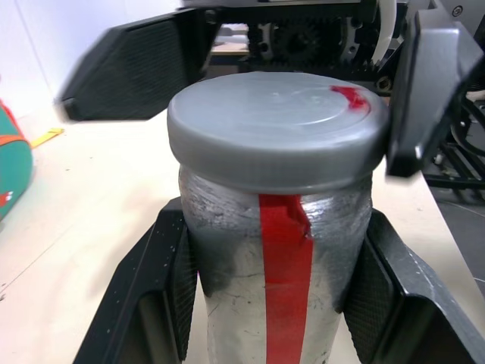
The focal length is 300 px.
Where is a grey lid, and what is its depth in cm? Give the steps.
Location: (256, 132)
Edge pixels: (168, 130), (386, 135)
Span in pixels = √((386 - 168)² + (135 - 130)²) = 218 px
Real span ≈ 4.3 cm
Depth = focal length · real span / span in pixels = 300 · 4.3 / 218 = 5.9 cm
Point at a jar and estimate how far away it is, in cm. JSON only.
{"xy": [268, 210], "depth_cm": 5.7}
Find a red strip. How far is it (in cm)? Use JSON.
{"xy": [285, 224], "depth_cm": 5.7}
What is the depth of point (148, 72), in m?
0.082
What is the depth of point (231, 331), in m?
0.076
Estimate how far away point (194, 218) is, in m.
0.067
